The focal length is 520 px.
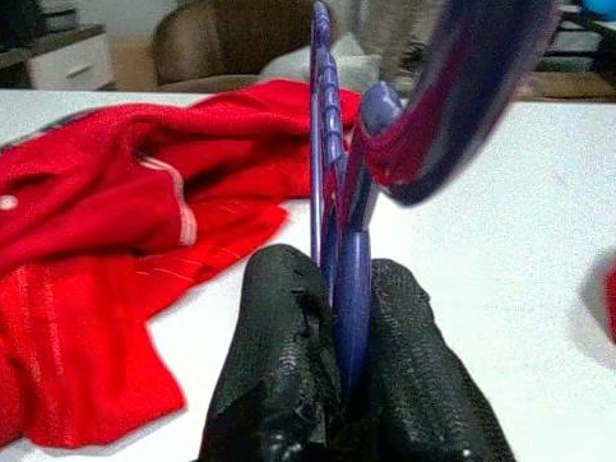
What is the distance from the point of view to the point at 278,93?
528mm

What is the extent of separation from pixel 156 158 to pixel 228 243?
7.8 centimetres

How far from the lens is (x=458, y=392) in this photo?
0.062 meters

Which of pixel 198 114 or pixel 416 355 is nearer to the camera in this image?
pixel 416 355

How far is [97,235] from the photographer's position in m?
0.301

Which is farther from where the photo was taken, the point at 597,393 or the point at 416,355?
the point at 597,393

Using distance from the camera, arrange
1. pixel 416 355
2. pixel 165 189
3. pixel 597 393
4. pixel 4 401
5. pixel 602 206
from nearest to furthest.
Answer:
1. pixel 416 355
2. pixel 4 401
3. pixel 597 393
4. pixel 165 189
5. pixel 602 206

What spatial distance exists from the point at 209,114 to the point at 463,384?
0.356 meters

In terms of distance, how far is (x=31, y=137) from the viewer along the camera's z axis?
357 millimetres

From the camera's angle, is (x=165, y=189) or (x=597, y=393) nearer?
(x=597, y=393)

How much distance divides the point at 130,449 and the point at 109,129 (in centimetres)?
20.1

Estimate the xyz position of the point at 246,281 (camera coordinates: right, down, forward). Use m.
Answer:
(-0.010, 0.008, 0.081)

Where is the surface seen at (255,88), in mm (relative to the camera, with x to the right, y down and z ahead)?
(-54, -144, 524)

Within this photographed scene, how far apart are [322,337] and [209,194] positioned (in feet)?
1.151

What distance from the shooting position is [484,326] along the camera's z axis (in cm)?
30.8

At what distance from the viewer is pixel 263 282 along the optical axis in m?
0.077

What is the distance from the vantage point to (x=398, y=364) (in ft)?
0.215

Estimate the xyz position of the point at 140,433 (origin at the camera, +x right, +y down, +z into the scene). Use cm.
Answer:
(-7.8, 9.5, 23.9)

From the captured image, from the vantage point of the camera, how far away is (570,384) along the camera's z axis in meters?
0.269

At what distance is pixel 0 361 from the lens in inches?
8.63

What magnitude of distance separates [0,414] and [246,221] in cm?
22.2

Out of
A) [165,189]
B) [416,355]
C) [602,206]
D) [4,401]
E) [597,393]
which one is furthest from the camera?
[602,206]

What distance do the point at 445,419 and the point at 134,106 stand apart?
347 millimetres
